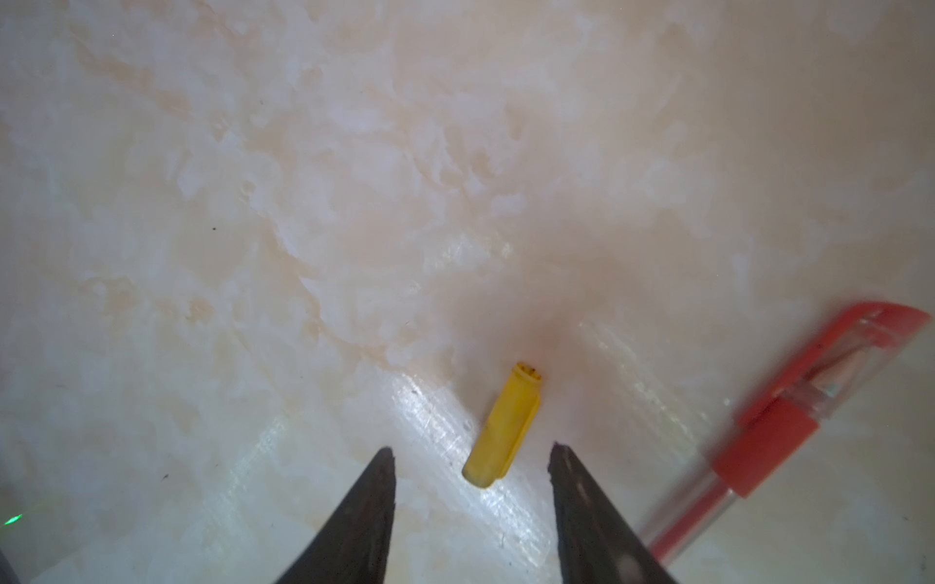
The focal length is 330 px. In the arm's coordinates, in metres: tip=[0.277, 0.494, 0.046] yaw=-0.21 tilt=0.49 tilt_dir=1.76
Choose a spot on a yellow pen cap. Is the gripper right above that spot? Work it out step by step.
Yellow pen cap: pixel (506, 429)
Spot straight below the gripper: (484, 431)
Offset right in the picture ~ 0.008 m
Offset up in the picture ~ 0.002 m
Picture right, in the arm's axes = (cos(yaw), sin(yaw)) = (cos(-0.21), sin(-0.21)) = (0.978, -0.208)
Picture up, in the arm's axes = (-sin(yaw), cos(yaw)) = (0.208, 0.978)
Move = offset right * picture right + offset up * picture up = 0.008 * (0.978, -0.208) + 0.002 * (0.208, 0.978) = (0.008, 0.000) m
Target = tip + move = (0.277, 0.494) + (0.008, 0.000) = (0.285, 0.494) m
Length of the move = sqrt(0.008**2 + 0.000**2) = 0.008 m
Lined up (within 0.02 m)? 0.008 < 0.02, so yes
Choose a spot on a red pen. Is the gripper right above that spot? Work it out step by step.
Red pen: pixel (784, 434)
Spot straight below the gripper: (484, 431)
Offset right in the picture ~ 0.092 m
Offset up in the picture ~ 0.007 m
Picture right, in the arm's axes = (cos(yaw), sin(yaw)) = (cos(-0.21), sin(-0.21)) = (0.978, -0.208)
Picture up, in the arm's axes = (-sin(yaw), cos(yaw)) = (0.208, 0.978)
Move = offset right * picture right + offset up * picture up = 0.092 * (0.978, -0.208) + 0.007 * (0.208, 0.978) = (0.091, -0.012) m
Target = tip + move = (0.277, 0.494) + (0.091, -0.012) = (0.368, 0.482) m
Length of the move = sqrt(0.091**2 + (-0.012)**2) = 0.092 m
Lined up (within 0.02 m)? 0.092 >= 0.02, so no
